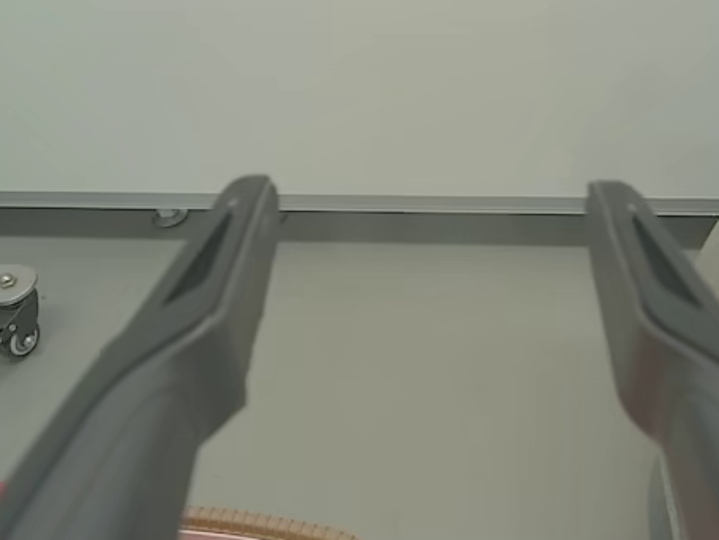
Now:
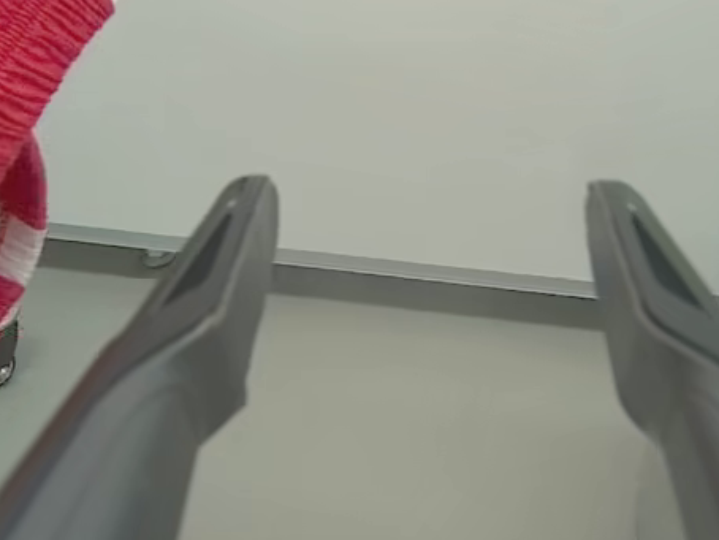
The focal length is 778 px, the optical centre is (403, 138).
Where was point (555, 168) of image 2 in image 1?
[554, 85]
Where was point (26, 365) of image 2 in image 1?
[50, 333]
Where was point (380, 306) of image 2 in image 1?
[394, 243]
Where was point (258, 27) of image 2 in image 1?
out of view
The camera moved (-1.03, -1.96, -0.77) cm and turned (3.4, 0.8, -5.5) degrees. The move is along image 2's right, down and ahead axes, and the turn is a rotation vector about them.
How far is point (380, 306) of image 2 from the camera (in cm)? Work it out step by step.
Match in image 1: (394, 243)
Lens distortion: small
Without the rotation = (394, 243) rotated by (-3.4, -0.8, 5.5) degrees = (371, 289)
Parallax in y = 289 - 306 = -17 px
Pixels from centre = 289 - 138 = 151 px
Depth = (focal length * move down - pixels from centre * move ahead) / parallax = (778 * (-1.96) - 151 * (-0.77)) / (-17) = (-1524.88 - (-116.27)) / (-17) = -1408.61 / (-17) = 82.9 cm
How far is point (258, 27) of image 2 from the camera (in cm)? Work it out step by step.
Match in image 1: out of view, so can't triangulate
Estimated depth ≈ 65.2 cm
